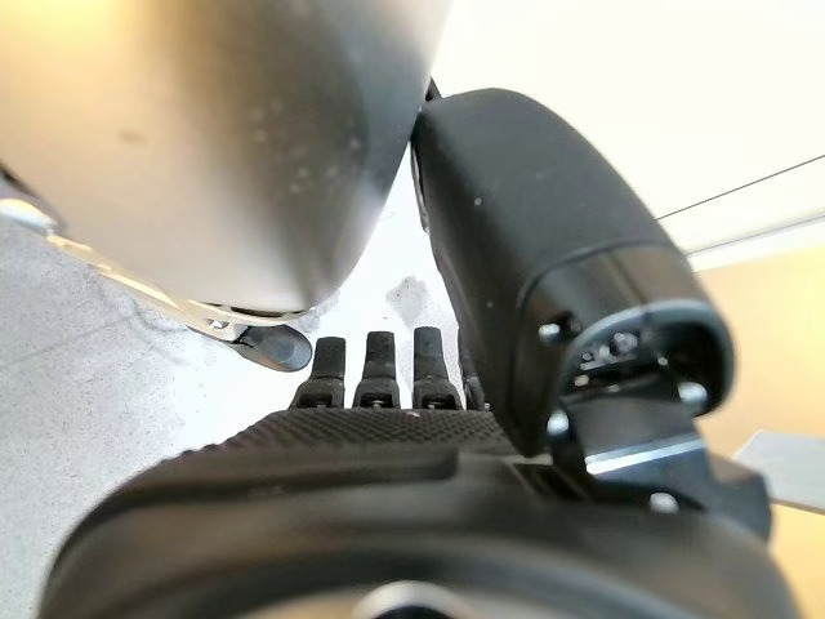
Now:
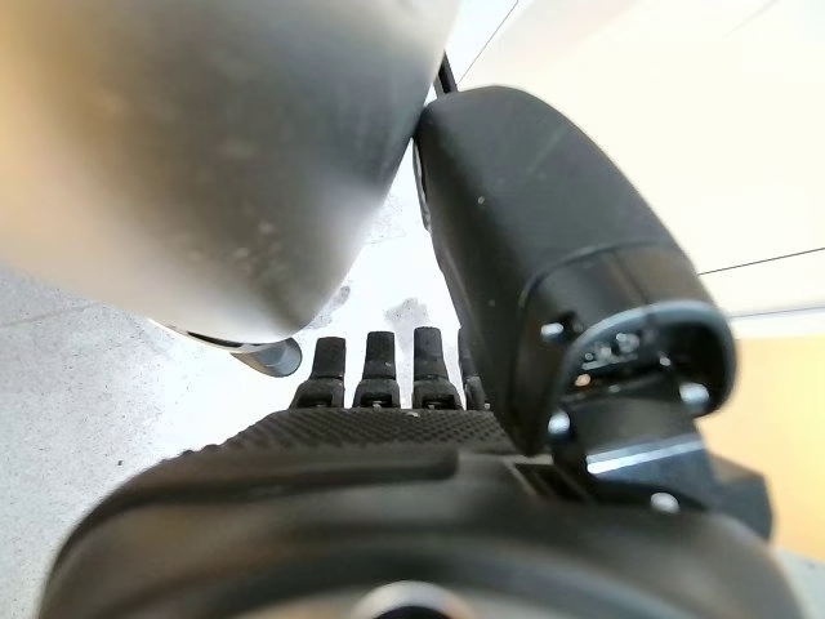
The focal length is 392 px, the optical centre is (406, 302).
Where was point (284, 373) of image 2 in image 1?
[295, 367]
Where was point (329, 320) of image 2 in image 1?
[333, 310]
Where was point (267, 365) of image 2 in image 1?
[280, 362]
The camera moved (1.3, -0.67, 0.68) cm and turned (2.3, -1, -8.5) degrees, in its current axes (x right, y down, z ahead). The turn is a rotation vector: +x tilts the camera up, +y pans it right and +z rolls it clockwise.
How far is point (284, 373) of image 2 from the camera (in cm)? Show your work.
In image 1: (295, 367)
Lens distortion: small
Without the rotation = (295, 367) rotated by (-2.3, 1, 8.5) degrees = (292, 366)
Disparity in x = 292 − 284 = 8 px, too small to triangulate
Depth ≈ 55.1 cm
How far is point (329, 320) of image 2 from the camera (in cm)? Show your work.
In image 1: (333, 310)
Lens distortion: small
Without the rotation = (333, 310) rotated by (-2.3, 1, 8.5) degrees = (338, 315)
Disparity in x = 338 − 329 = 9 px, too small to triangulate
Depth ≈ 58.1 cm
